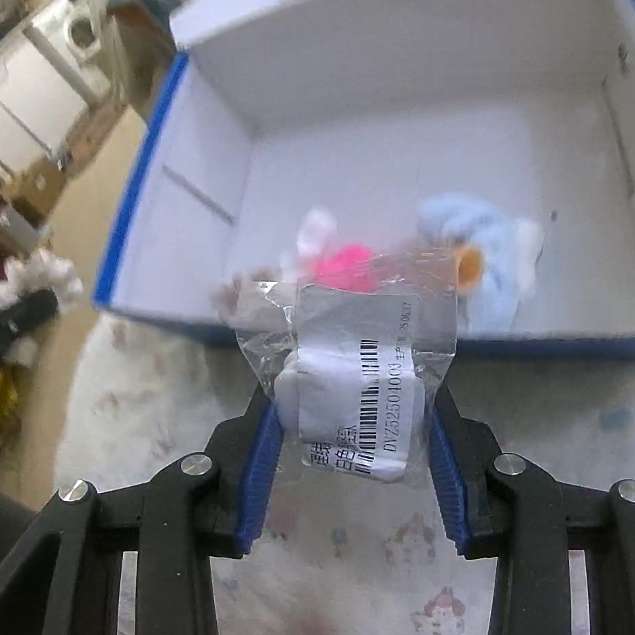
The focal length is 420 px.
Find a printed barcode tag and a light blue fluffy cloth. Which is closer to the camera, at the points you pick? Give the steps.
Printed barcode tag: pixel (358, 387), depth ~ 10.5 cm
Light blue fluffy cloth: pixel (453, 219), depth ~ 23.6 cm
Comparison: 10.5 < 23.6
Answer: printed barcode tag
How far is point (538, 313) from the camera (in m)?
0.25
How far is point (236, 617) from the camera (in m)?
0.21
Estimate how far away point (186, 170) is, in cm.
31.6
